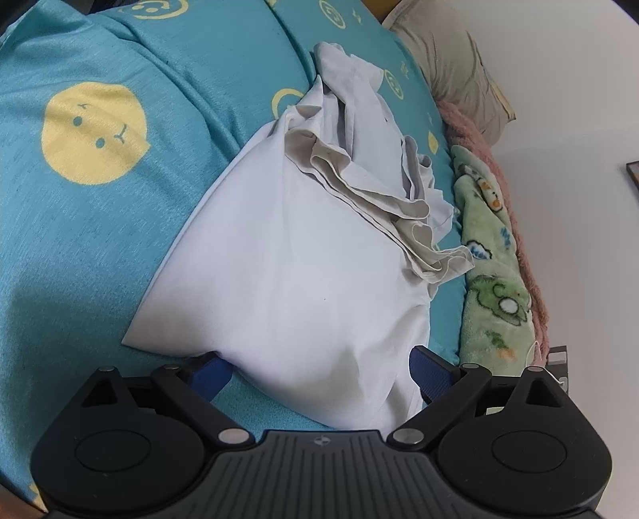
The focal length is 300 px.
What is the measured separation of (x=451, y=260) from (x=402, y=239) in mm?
86

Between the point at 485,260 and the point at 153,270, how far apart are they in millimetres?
680

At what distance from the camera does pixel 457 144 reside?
0.779 metres

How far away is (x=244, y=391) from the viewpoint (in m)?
0.155

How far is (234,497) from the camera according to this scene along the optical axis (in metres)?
0.041

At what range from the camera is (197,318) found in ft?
0.423

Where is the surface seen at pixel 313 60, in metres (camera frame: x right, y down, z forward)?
(-0.011, -0.247, 0.271)

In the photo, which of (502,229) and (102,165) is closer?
(102,165)

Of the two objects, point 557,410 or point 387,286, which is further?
point 387,286

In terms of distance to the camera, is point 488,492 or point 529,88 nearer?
point 488,492

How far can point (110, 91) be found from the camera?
11.0 cm

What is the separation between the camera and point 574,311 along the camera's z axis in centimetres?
67.9

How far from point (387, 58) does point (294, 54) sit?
1.372 ft

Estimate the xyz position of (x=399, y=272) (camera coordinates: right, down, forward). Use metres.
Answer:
(0.070, -0.005, 0.269)

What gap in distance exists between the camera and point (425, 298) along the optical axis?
330mm

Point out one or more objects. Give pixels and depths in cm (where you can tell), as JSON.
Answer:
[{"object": "crumpled beige garment", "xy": [359, 188], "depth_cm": 22.2}, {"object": "grey pillow", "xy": [451, 52], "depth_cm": 68.3}, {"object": "pale grey shirt", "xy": [359, 108], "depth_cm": 25.9}, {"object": "teal bed sheet", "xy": [100, 240], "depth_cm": 11.0}, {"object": "white garment", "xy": [287, 260]}, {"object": "green patterned blanket", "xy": [495, 288], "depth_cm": 58.0}]

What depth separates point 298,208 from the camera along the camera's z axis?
19.5 cm

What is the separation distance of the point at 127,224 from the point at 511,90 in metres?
1.376
